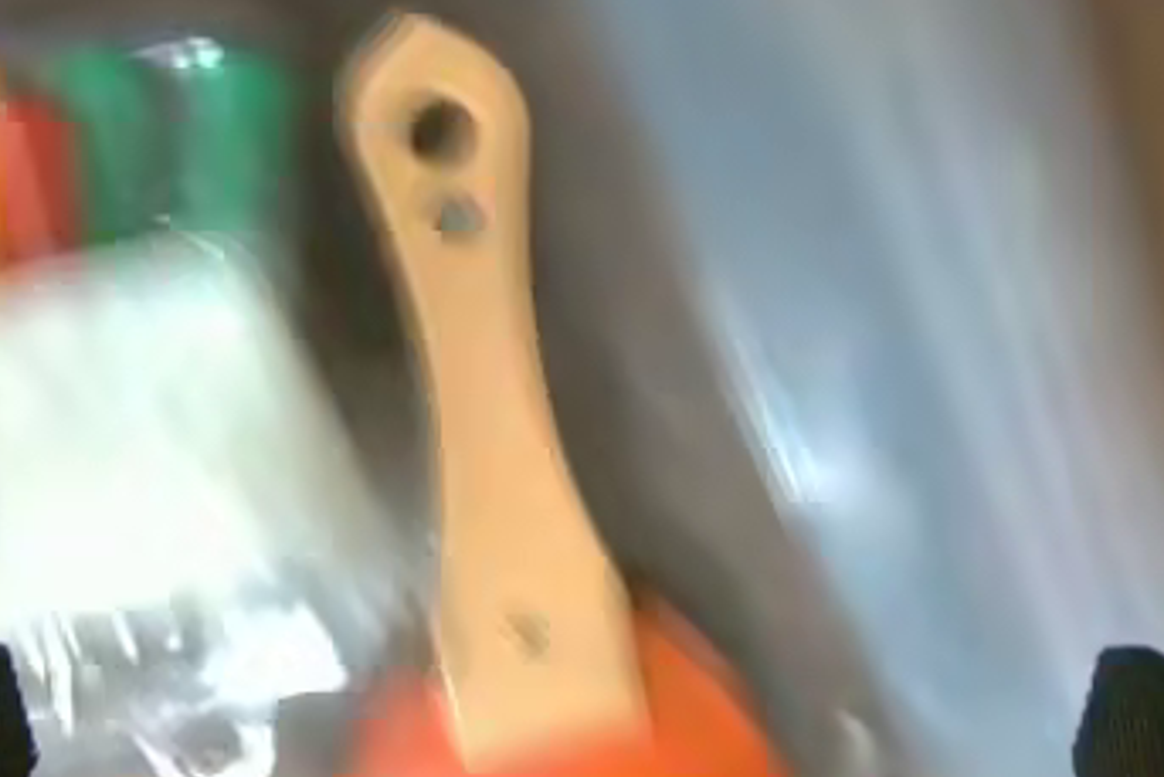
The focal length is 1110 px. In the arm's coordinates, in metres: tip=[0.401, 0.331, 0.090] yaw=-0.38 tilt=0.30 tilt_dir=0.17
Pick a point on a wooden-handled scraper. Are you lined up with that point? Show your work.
Wooden-handled scraper: at (476, 469)
Spot straight below the gripper: (389, 343)
Gap right in the picture ≈ 0.009 m
Gap up in the picture ≈ -0.012 m
Picture right, in the arm's axes = (cos(yaw), sin(yaw)) = (cos(-0.38), sin(-0.38)) = (0.929, -0.371)
Picture up, in the arm's axes = (-sin(yaw), cos(yaw)) = (0.371, 0.929)
Move = gap right × picture right + gap up × picture up = 0.009 × (0.929, -0.371) + (-0.012) × (0.371, 0.929) = (0.004, -0.014) m
Target = tip + move = (0.401, 0.331) + (0.004, -0.014) = (0.405, 0.317) m
Distance to move = √(0.004² + (-0.014)²) = 0.015 m
Lined up (within 0.02 m)? 0.015 < 0.02, so yes
